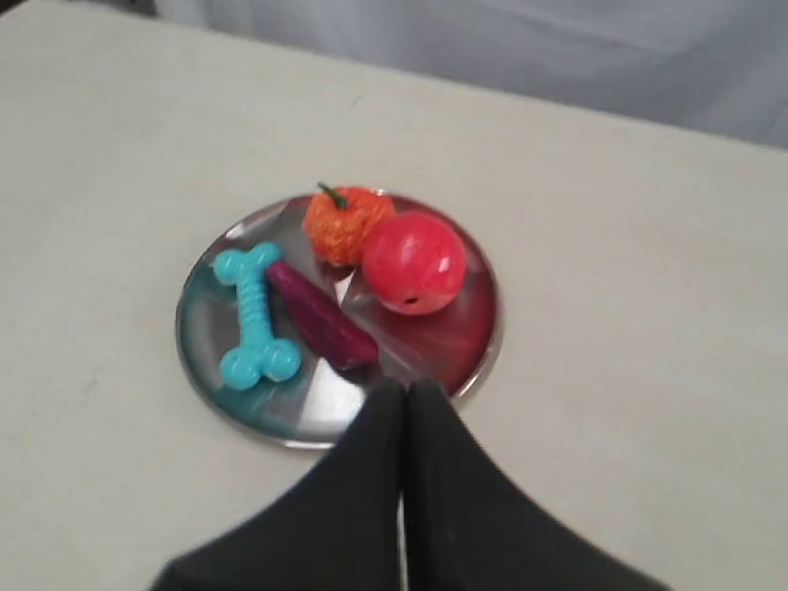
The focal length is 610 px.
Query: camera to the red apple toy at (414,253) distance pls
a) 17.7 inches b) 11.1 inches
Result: a
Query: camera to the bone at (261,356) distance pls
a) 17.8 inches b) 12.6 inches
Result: a
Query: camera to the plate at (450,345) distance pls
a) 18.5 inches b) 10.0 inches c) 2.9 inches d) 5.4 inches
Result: a
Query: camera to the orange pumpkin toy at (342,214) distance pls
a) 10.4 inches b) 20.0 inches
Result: b
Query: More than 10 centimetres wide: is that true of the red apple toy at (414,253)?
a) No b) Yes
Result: a
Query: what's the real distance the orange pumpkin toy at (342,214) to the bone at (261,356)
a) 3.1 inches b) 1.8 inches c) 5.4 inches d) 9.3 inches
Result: c
